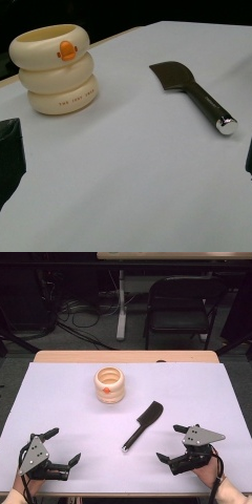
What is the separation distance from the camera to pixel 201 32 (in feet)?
1.841

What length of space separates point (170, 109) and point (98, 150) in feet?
0.364

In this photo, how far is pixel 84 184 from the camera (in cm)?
20.9

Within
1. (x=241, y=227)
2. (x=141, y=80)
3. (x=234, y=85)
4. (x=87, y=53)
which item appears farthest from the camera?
(x=141, y=80)

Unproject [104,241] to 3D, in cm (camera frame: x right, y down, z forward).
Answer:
(-1.6, 8.4, 16.4)

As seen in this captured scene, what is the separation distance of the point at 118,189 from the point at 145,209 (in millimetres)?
31

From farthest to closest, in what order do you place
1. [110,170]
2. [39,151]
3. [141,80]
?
[141,80] > [39,151] > [110,170]

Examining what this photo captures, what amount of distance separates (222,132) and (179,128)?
0.150 feet

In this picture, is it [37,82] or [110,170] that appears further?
[37,82]

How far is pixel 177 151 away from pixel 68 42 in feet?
0.570

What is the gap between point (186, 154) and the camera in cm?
22.7

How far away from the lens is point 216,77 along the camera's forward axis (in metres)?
0.355

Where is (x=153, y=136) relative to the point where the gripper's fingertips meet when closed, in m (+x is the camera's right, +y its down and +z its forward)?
(0.024, 0.009, 0.143)

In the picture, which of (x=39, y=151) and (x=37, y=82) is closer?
(x=39, y=151)

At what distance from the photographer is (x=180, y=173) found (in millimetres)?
208

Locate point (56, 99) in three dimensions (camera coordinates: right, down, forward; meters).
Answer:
(-0.091, -0.035, 0.292)

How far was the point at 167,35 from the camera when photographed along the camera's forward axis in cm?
57.3

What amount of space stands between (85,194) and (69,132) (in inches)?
3.89

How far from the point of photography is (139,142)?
0.249 metres

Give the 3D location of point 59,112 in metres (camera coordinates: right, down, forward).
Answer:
(-0.090, -0.018, 0.304)

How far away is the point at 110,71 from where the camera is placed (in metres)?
0.415

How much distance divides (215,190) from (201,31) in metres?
0.488

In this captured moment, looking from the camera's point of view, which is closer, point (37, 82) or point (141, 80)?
point (37, 82)

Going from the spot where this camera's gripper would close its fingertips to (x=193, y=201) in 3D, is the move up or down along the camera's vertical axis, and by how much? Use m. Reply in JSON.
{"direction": "down", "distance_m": 0.059}

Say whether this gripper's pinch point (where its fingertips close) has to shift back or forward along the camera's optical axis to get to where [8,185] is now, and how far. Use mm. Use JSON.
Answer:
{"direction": "back", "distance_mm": 37}

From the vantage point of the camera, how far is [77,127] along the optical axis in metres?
0.285

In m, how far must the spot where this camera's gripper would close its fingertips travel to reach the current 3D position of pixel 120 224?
0.097
